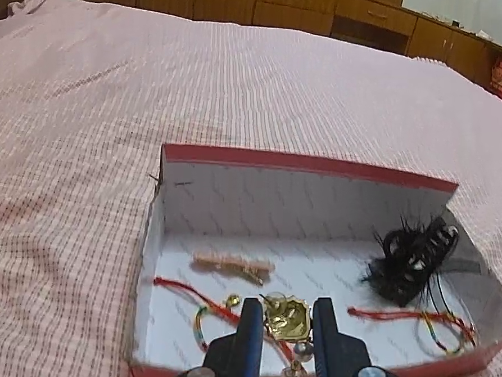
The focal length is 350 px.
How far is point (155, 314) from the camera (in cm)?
22.9
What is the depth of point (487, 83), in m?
1.956
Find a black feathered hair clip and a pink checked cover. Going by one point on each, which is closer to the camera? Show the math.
Black feathered hair clip: at (417, 251), depth ≈ 27.3 cm
Pink checked cover: at (10, 264), depth ≈ 21.7 cm
Compare the depths: 21.7 < 27.3
Closer to the camera: pink checked cover
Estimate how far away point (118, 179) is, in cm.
32.9
